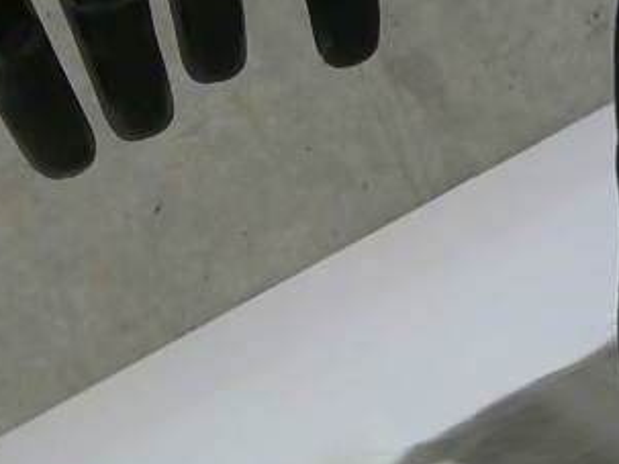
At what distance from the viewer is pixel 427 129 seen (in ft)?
2.280

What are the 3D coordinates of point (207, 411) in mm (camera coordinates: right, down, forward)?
(-63, 112, 492)

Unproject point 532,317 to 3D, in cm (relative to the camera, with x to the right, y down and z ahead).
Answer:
(11.8, 4.6, 41.8)

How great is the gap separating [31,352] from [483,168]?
408mm

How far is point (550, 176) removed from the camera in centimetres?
61.8

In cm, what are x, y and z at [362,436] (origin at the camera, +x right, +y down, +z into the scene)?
(2.6, 9.9, 37.9)

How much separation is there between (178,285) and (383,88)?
9.23 inches

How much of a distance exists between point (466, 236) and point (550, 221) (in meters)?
0.070

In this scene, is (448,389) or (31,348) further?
(31,348)

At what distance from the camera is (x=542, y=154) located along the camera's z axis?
0.685 m

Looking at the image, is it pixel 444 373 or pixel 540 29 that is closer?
pixel 444 373

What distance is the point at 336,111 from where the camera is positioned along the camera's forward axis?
2.204 feet

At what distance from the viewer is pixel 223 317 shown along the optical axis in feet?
2.156

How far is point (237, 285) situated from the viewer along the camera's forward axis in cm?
66.5

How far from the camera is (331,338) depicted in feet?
1.694

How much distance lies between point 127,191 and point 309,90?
166mm

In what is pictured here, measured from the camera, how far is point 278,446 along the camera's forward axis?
406mm

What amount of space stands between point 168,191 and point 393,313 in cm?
23.0

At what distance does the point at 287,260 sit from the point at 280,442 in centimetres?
27.6

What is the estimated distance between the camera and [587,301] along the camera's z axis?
0.409 meters

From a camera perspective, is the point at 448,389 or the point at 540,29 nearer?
the point at 448,389
